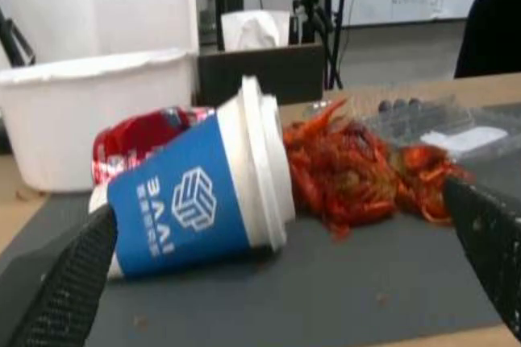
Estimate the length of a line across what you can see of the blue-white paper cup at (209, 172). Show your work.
True span ≈ 11.3 cm
Edge pixels: (107, 193), (286, 158)
Span in pixels = √((286 − 107)² + (193 − 158)²) = 182 px
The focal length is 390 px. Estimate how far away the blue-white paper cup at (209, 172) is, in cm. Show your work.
Depth = focal length × true span ÷ span in pixels = 390 × 11.3 ÷ 182 = 24.2 cm
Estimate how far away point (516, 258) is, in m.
0.086
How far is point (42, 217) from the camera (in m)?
0.349
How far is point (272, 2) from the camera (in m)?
2.484
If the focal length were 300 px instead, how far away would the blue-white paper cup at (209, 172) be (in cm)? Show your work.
Depth = focal length × true span ÷ span in pixels = 300 × 11.3 ÷ 182 = 18.6 cm
